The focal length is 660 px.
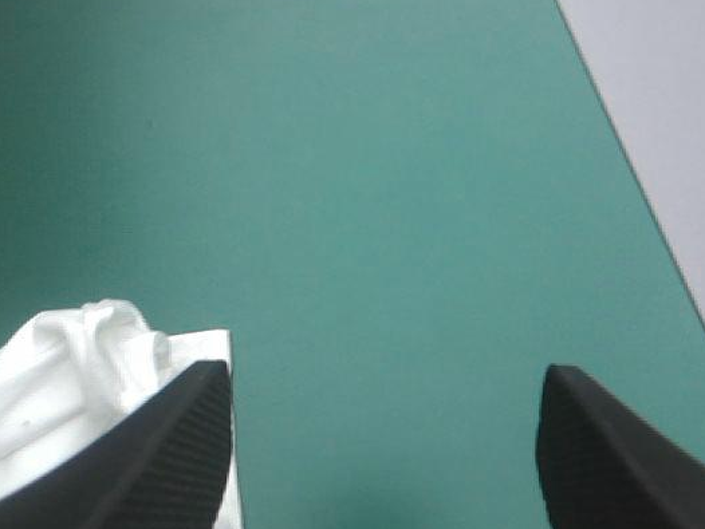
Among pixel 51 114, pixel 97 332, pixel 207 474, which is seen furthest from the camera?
pixel 51 114

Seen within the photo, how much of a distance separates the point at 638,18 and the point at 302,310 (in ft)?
3.446

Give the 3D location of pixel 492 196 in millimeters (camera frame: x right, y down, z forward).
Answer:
(92, -45, 430)

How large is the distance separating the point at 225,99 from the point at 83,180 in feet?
0.347

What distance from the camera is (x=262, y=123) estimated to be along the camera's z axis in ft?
1.467

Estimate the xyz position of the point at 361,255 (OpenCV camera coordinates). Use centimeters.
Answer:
(0.5, -0.6, 41.4)

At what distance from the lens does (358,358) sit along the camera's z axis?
0.390m

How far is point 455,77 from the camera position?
46.4 cm

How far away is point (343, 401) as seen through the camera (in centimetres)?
38.1

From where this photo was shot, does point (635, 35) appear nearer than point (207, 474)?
No

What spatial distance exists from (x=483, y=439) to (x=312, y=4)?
327 millimetres

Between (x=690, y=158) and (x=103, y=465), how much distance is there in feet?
3.760

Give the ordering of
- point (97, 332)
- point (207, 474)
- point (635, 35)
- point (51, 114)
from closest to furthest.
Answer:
point (207, 474) < point (97, 332) < point (51, 114) < point (635, 35)

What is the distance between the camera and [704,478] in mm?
83

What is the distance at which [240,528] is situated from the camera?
1.169 feet

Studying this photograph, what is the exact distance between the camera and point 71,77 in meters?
0.459

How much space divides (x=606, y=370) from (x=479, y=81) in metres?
0.215

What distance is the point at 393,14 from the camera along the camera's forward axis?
484 millimetres

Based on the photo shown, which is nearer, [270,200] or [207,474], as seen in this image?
[207,474]

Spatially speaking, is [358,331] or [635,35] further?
[635,35]

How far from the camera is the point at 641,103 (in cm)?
109.7

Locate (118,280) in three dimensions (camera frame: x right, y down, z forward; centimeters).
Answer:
(-14.0, 0.9, 40.7)

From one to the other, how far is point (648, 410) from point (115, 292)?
1.044 ft
